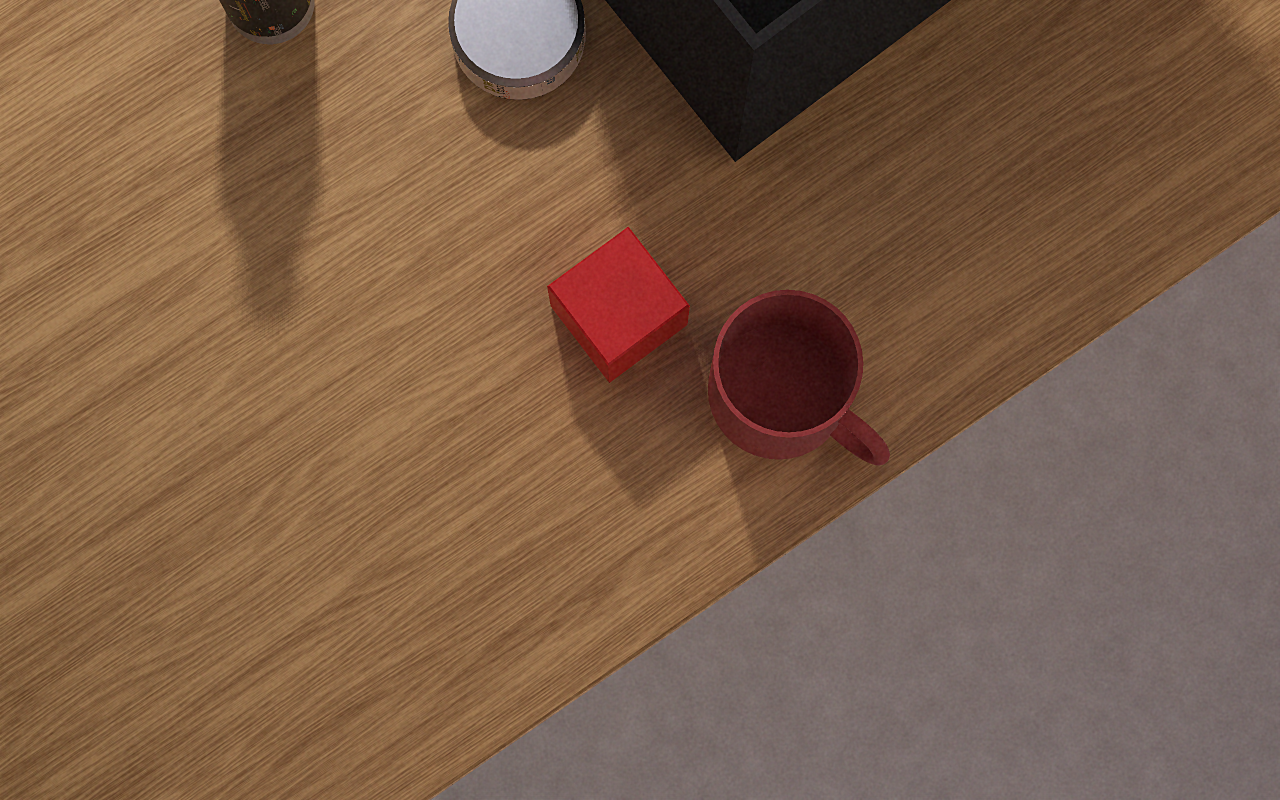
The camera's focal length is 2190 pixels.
Camera-to-block at (618, 304) range? Report lengths in metres. Format: JSON Answer: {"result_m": 1.31}
Camera-to-spot at (779, 394) range? Report lengths in metres. Format: JSON Answer: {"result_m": 1.36}
Camera-to-mug at (790, 379) range? Report lengths in metres. Format: JSON Answer: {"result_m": 1.36}
Camera-to-spot at (0, 594) range? Report lengths in metres. Format: JSON Answer: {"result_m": 1.34}
Camera-to-spot at (921, 360) range? Report lengths in metres. Format: JSON Answer: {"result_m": 1.36}
